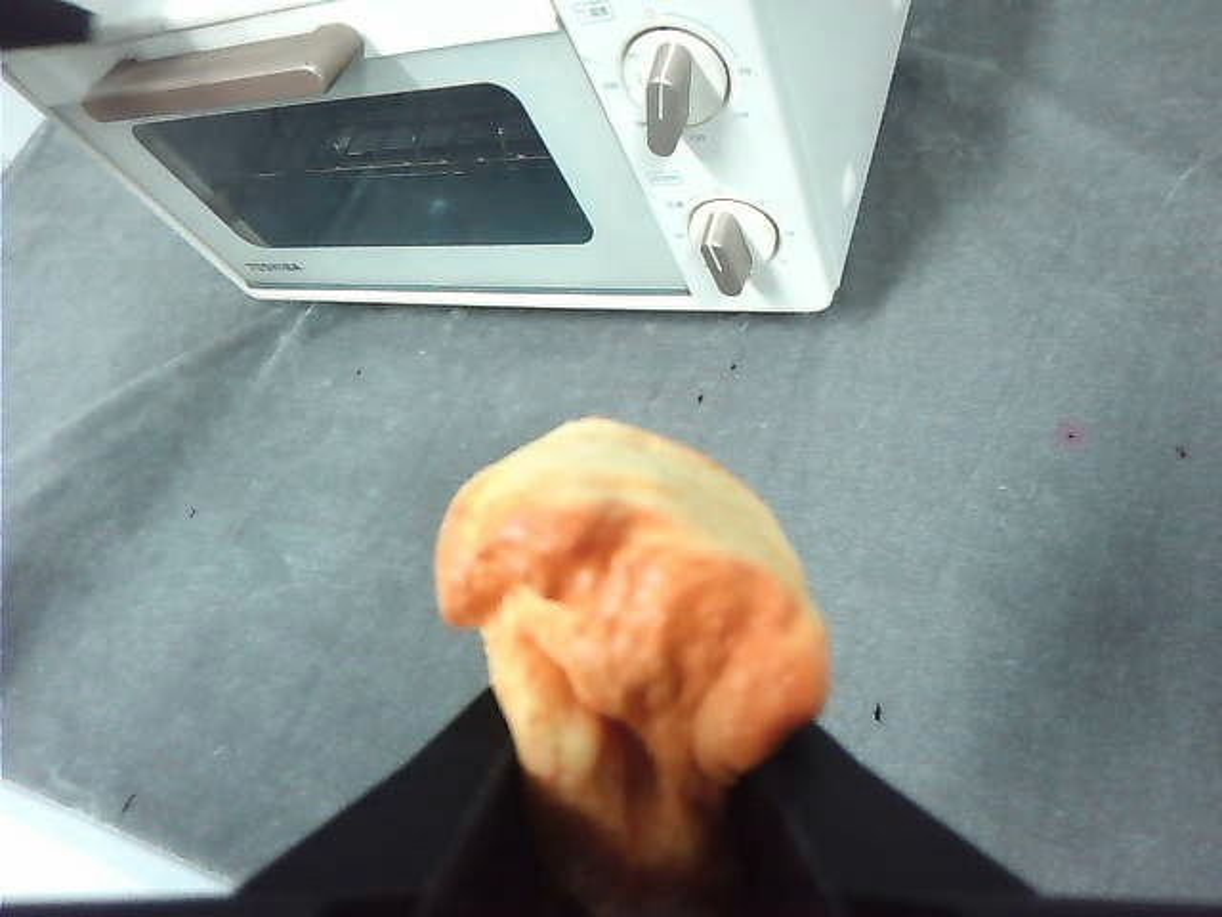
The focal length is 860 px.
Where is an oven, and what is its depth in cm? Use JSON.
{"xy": [764, 172], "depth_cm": 31.1}
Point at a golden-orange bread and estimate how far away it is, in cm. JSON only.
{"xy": [631, 602], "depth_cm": 8.0}
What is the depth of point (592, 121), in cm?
31.7
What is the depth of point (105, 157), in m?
0.439
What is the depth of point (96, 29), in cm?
34.8
